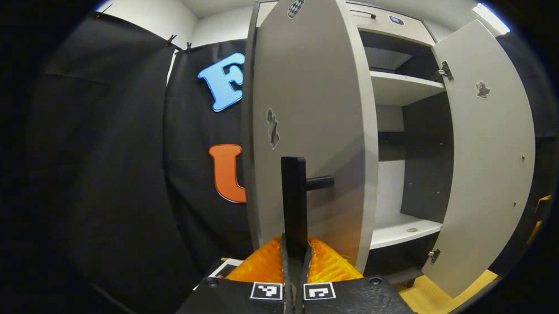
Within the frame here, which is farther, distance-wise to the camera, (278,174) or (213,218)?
(213,218)

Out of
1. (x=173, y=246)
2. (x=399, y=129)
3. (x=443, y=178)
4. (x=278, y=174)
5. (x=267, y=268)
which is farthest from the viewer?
(x=173, y=246)

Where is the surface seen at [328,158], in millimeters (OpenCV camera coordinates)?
(40, 1, 143)

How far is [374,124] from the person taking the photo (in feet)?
0.35

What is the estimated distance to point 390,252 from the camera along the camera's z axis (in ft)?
1.73

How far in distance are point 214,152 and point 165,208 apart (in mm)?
395

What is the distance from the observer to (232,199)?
802 mm

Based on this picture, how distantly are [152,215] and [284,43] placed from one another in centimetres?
84.5

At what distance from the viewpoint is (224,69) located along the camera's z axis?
791 mm

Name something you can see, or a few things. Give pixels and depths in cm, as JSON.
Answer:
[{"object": "leaflet", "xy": [223, 268], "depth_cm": 53.4}]

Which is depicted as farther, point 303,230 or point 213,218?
point 213,218

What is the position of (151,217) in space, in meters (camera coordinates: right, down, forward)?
(-0.575, 0.298, 0.601)

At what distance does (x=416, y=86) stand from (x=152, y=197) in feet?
3.39

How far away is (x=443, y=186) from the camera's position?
1.083 ft

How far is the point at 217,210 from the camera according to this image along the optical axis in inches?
31.64

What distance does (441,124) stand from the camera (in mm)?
328

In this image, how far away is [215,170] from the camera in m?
0.80

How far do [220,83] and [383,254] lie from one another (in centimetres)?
114.1
